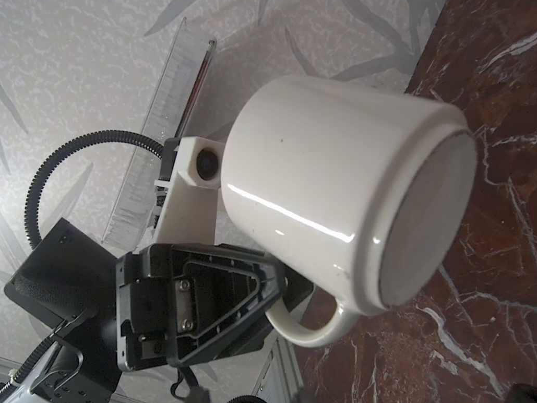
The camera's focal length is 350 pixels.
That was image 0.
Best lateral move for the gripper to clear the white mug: left.
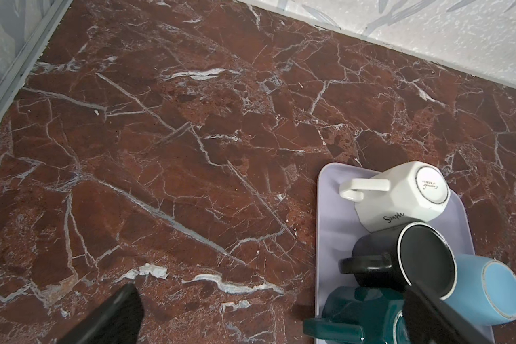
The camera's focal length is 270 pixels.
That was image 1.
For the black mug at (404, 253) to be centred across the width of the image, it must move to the left.
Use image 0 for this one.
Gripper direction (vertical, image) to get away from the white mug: down.
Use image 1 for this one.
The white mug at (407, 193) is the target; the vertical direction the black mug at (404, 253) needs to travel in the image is up.
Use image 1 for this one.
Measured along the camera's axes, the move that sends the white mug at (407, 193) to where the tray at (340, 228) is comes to 66 mm left, 60 mm down and 67 mm forward.
